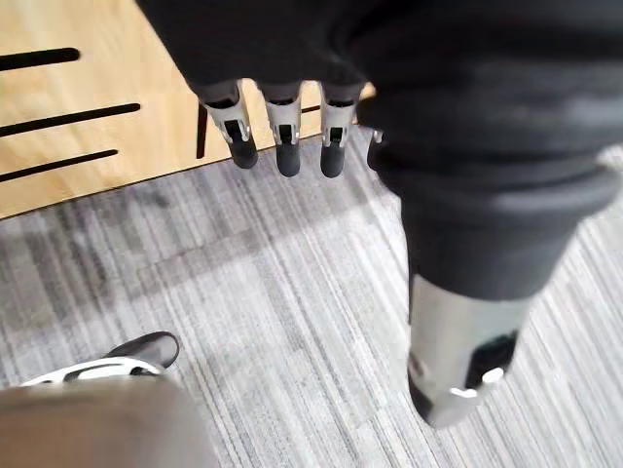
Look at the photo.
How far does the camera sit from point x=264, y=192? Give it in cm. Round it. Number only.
75

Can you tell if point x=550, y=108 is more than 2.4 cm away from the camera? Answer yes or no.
Yes.

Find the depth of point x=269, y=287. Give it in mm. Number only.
705

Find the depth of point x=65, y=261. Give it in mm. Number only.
597

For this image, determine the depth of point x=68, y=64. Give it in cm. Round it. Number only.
32

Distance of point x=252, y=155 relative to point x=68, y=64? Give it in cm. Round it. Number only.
32

